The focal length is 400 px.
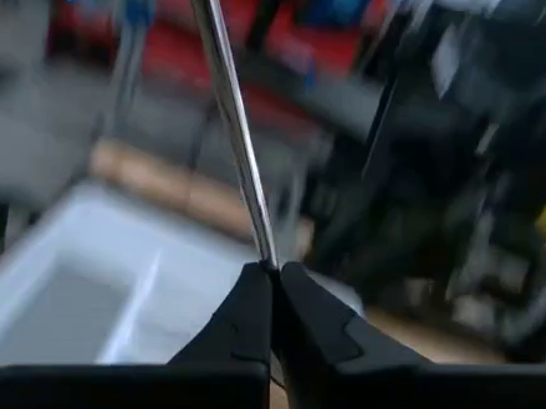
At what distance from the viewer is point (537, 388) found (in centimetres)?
3.7

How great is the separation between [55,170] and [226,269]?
5.827 feet

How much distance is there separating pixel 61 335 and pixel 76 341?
15 millimetres

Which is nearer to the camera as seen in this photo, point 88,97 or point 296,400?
point 296,400

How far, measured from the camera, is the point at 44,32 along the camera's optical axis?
9.769ft

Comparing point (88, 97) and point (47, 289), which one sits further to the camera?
point (88, 97)

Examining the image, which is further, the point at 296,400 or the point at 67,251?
the point at 67,251

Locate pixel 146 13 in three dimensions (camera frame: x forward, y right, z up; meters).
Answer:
(2.309, -0.744, 1.119)

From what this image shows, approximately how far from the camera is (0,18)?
3.166 metres

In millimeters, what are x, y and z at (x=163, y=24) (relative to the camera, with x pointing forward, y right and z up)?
(2254, -624, 1024)

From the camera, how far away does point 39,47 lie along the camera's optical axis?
3.029 metres

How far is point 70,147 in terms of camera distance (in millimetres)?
2139

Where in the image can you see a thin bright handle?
[233, 111]

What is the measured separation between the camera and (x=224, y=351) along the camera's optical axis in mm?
61

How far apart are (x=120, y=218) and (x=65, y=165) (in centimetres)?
177.1

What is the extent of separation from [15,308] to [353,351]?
1.298ft

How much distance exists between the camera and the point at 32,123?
85.67 inches

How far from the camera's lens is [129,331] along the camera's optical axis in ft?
1.173
